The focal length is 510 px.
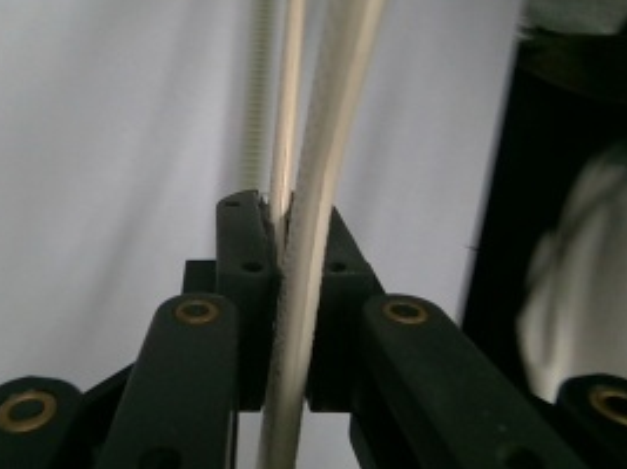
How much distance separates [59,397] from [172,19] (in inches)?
5.84

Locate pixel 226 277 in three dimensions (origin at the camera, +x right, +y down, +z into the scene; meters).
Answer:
(-0.015, 0.007, 0.086)

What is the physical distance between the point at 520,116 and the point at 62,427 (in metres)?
0.317

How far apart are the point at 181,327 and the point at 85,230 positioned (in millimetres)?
85

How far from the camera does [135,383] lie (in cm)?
5.9

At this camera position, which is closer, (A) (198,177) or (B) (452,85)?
(A) (198,177)

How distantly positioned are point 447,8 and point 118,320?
18.8cm

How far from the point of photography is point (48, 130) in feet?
0.470

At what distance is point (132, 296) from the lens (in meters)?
0.142

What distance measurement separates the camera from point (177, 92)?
0.539ft

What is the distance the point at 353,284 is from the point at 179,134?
0.099 m

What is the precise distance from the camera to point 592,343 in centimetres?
25.5

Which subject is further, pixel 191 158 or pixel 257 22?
pixel 257 22

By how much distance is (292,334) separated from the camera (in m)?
0.080

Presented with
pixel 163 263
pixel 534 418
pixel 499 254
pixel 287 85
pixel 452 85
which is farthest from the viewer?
pixel 499 254

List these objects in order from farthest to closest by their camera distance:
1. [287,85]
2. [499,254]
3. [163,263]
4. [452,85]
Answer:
[499,254], [452,85], [287,85], [163,263]

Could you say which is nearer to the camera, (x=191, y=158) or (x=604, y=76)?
(x=191, y=158)

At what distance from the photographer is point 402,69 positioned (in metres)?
0.208

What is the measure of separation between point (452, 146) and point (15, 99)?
0.157 m

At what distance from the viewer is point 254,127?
0.174 meters

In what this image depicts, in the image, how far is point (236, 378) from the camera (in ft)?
0.208

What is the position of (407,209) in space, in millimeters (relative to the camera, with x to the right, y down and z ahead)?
(33, -9, 191)

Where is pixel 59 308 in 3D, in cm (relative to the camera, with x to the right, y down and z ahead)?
(-7.0, 2.1, 13.2)
